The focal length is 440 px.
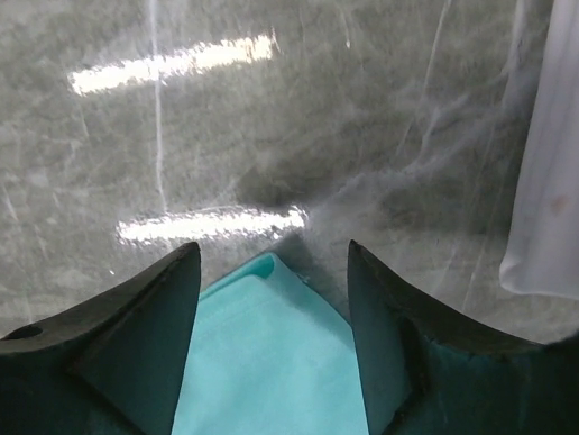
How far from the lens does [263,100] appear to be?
0.500 ft

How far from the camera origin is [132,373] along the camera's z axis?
0.09 metres

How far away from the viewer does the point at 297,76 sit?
14.7 cm

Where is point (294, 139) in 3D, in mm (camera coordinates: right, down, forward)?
(2, -28, 156)

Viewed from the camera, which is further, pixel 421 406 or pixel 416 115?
pixel 416 115

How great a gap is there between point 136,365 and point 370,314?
0.172 ft

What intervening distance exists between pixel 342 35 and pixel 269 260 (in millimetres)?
88

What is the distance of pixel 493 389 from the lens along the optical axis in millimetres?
48

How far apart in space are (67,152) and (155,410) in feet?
0.39

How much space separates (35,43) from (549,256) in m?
0.19

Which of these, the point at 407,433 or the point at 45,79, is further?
the point at 45,79

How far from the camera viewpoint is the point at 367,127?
0.15 meters

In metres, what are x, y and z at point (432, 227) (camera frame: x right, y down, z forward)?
(0.052, 0.004, 0.160)

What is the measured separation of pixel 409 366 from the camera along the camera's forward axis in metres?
0.07

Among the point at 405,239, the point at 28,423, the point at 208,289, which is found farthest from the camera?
the point at 208,289

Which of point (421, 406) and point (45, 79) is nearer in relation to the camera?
point (421, 406)

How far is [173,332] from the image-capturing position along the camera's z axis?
0.379 feet

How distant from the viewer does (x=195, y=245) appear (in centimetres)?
14.3

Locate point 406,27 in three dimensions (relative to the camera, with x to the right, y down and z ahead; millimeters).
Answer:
(36, -59, 134)

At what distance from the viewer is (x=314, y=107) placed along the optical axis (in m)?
0.15

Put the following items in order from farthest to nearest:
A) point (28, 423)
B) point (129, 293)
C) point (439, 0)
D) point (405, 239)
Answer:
1. point (405, 239)
2. point (439, 0)
3. point (129, 293)
4. point (28, 423)

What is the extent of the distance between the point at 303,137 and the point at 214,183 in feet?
0.13
